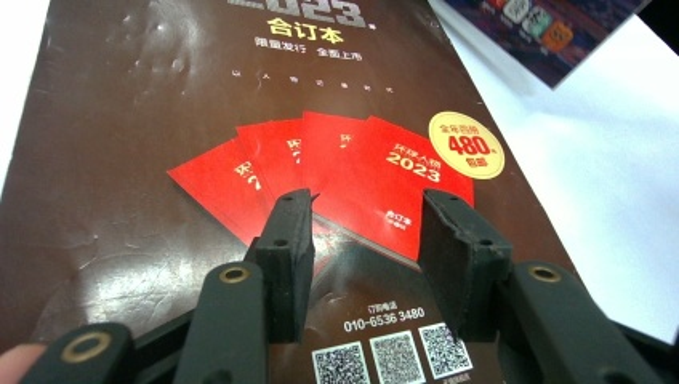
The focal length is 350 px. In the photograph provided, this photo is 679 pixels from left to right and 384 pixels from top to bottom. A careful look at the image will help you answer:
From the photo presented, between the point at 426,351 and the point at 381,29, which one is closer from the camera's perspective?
the point at 426,351

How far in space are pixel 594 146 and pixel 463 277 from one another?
0.216 meters

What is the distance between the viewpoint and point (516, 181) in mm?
179

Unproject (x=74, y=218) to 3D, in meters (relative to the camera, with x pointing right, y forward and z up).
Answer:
(-0.077, 0.100, -0.008)

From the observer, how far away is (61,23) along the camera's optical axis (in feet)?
0.436

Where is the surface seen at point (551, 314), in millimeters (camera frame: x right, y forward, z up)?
(34, 55, -20)

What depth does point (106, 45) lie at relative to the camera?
13.5cm

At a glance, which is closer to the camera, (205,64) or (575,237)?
(205,64)

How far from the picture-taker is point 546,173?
0.632ft

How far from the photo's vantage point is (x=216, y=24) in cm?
16.2

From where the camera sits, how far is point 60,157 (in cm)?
10.8

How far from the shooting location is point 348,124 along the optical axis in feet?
0.519

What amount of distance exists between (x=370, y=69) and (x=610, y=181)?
164 mm

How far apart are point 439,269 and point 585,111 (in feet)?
0.784

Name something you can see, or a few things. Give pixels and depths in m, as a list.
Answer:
- glossy cover (160,160): 0.119 m

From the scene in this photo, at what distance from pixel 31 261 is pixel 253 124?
0.269 ft

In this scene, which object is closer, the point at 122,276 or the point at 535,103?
the point at 122,276

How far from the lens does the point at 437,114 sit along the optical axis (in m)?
0.186
